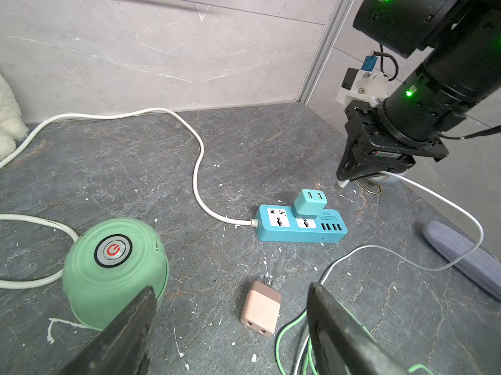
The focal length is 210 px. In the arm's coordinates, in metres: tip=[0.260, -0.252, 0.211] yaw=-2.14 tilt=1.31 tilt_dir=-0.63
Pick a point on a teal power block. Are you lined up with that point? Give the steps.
Teal power block: at (280, 226)
Spot straight below the gripper: (195, 374)
Gap right in the picture: about 0.115 m
Gap up in the picture: about 0.172 m
Picture right, in the arm's axes = (cos(yaw), sin(yaw)) = (cos(-2.14), sin(-2.14)) = (-0.539, -0.842)
Picture up, in the arm's axes = (-sin(yaw), cos(yaw)) = (0.842, -0.539)
Move = gap right * picture right + gap up * picture up = 0.115 * (-0.539, -0.842) + 0.172 * (0.842, -0.539) = (0.083, -0.190) m
New position = tip + move = (0.260, -0.252) + (0.083, -0.190) = (0.343, -0.442) m
Distance to move = sqrt(0.083^2 + (-0.190)^2) = 0.207 m
Lined up (within 0.02 m)? 0.207 >= 0.02, so no
